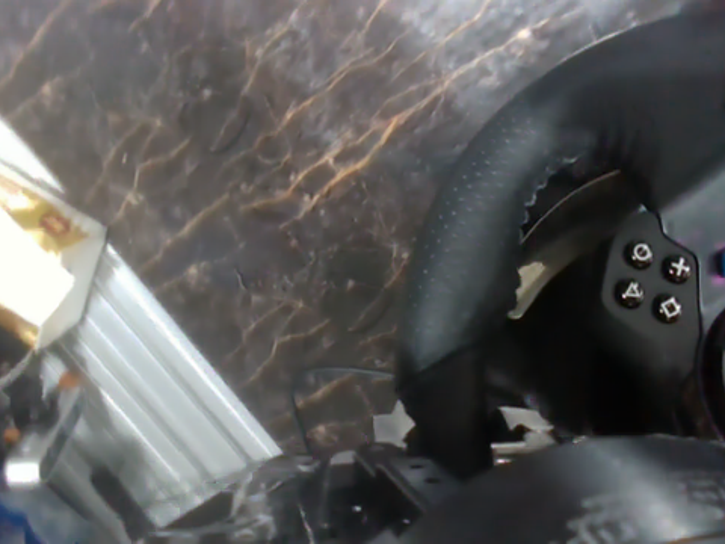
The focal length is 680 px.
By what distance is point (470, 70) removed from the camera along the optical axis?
0.372 metres

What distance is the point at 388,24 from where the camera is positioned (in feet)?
1.222

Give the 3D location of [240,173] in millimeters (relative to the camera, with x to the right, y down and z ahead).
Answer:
(-77, -62, 429)

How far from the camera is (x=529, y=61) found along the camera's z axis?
0.364m

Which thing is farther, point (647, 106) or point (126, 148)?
point (126, 148)

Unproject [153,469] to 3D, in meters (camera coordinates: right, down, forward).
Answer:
(-0.171, 0.161, 0.553)

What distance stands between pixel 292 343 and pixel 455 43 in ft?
0.734

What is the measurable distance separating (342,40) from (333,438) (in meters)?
0.276

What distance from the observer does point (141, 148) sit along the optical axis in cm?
43.8

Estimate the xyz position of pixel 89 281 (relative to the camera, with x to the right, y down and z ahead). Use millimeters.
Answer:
(-193, 7, 479)

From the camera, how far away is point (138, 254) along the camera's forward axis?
1.547ft

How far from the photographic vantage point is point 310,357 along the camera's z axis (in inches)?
18.64

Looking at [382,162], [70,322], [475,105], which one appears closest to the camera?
[475,105]

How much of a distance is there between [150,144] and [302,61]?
11.7 centimetres

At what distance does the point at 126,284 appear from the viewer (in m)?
0.484

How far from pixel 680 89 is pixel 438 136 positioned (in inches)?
6.09

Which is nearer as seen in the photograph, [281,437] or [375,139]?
[375,139]

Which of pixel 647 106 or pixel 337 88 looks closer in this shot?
pixel 647 106

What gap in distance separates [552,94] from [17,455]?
40.6 centimetres

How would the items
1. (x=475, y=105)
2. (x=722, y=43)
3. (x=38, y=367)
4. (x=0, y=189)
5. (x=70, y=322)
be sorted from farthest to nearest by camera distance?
(x=38, y=367), (x=70, y=322), (x=0, y=189), (x=475, y=105), (x=722, y=43)

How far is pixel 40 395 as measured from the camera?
474 mm

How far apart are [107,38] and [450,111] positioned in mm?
212

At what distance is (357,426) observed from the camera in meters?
0.488
